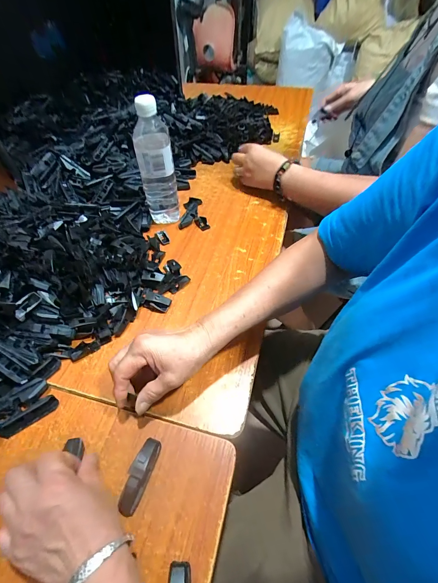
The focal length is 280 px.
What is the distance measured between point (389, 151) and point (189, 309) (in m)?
0.473

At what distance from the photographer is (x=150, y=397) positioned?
1.029 ft

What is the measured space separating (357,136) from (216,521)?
74.5 cm

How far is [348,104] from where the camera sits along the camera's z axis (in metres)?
0.914

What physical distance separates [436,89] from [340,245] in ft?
0.906

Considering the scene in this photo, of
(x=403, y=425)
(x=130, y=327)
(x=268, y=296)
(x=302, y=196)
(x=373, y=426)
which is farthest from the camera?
(x=302, y=196)

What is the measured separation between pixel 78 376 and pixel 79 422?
66mm

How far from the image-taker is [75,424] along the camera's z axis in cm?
33.7

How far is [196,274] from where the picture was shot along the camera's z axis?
50.2cm

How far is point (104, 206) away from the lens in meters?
0.604

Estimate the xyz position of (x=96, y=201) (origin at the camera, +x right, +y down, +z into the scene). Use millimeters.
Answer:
(-277, -196, 628)

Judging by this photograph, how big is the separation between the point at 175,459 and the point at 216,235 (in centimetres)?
41.4

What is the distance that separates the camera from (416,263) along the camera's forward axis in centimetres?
23.7

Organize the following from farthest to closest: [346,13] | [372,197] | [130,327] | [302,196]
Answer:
[346,13]
[302,196]
[130,327]
[372,197]

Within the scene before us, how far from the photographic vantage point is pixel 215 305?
45.9cm

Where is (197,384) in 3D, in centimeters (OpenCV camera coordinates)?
(-3.1, 12.9, 36.9)

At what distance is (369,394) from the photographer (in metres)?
0.237

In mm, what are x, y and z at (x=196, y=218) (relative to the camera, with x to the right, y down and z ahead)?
(-50, -153, 609)

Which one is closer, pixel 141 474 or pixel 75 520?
pixel 75 520

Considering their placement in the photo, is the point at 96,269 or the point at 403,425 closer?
the point at 403,425

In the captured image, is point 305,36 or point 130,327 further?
point 305,36

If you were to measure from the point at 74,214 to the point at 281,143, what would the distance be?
60.1cm

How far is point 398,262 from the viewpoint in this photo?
10.44 inches
